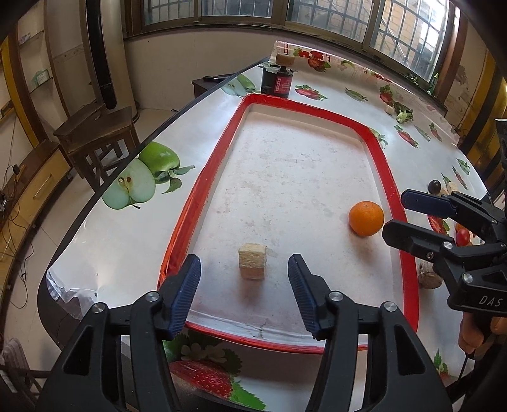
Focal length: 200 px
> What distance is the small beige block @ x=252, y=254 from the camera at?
Looks like 12.7 cm.
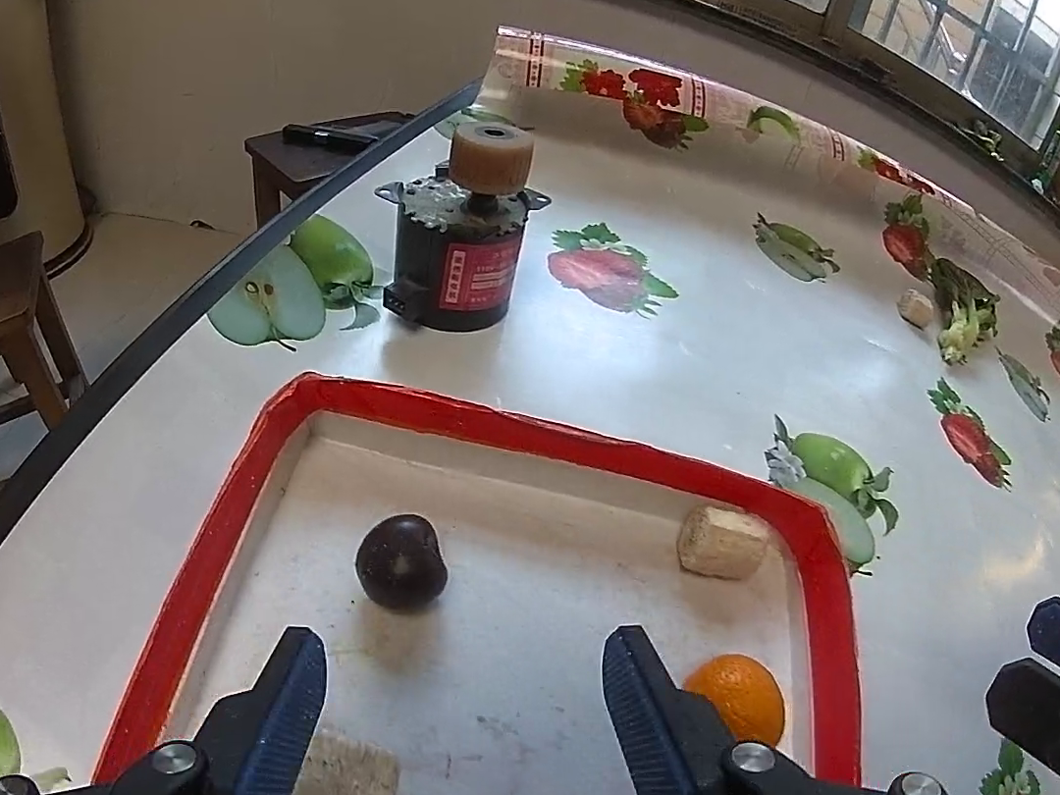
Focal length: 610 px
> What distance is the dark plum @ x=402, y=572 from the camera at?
Looks like 17.5 cm.
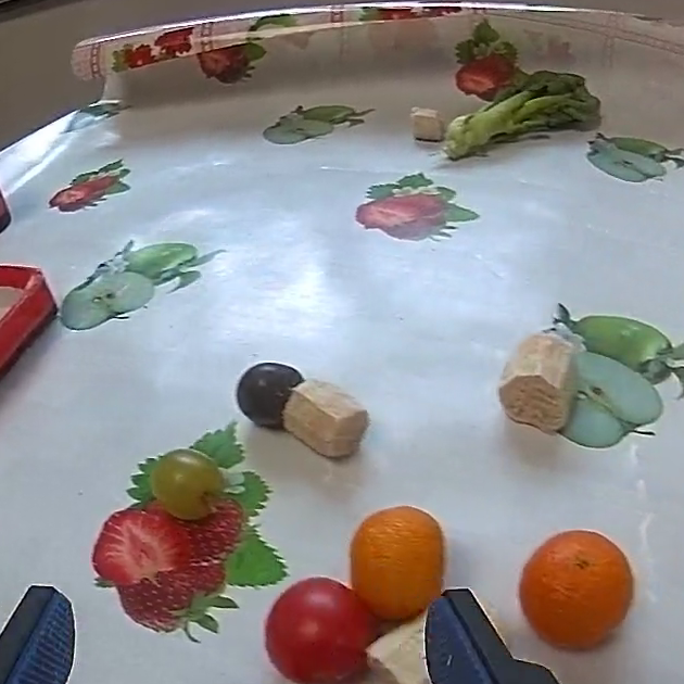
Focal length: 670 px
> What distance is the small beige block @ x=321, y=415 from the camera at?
Looks like 24.7 cm.
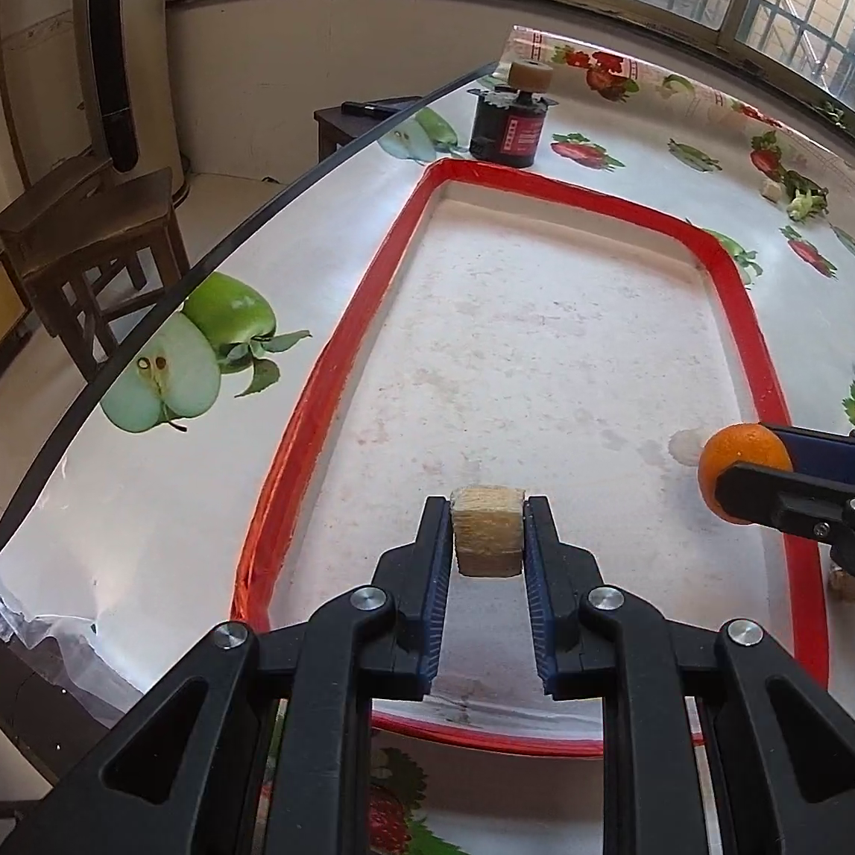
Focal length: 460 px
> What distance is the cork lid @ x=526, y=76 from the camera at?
Looks like 29.1 cm.
